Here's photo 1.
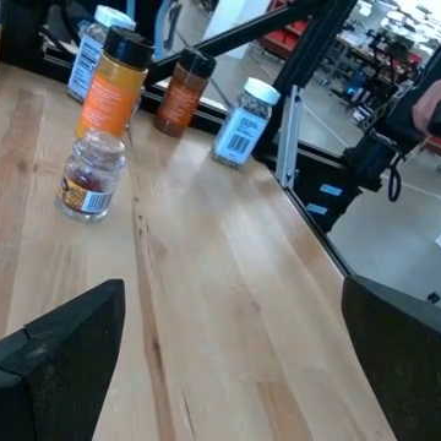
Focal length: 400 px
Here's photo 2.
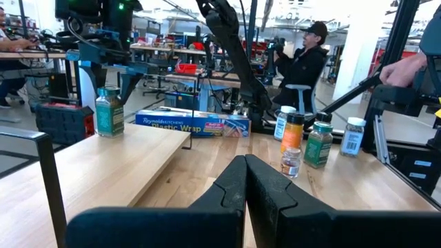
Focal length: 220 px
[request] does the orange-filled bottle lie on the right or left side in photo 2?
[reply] Right
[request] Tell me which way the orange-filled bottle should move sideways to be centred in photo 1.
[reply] Right
